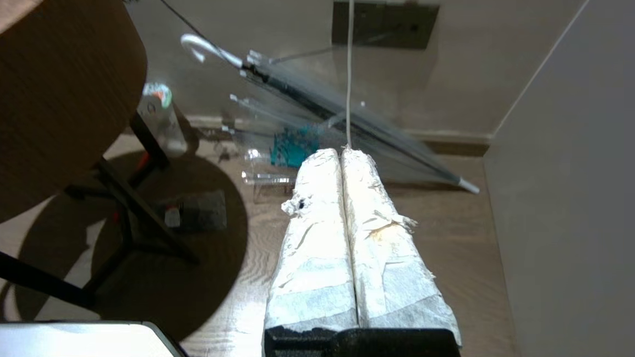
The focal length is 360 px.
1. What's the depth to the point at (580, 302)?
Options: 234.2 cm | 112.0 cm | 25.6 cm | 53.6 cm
53.6 cm
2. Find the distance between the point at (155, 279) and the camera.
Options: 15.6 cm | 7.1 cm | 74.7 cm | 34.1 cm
74.7 cm
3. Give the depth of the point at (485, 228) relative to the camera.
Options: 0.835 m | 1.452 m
0.835 m
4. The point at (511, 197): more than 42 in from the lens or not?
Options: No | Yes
No
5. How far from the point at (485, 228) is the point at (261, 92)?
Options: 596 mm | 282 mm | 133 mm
596 mm
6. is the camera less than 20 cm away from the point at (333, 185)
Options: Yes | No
Yes
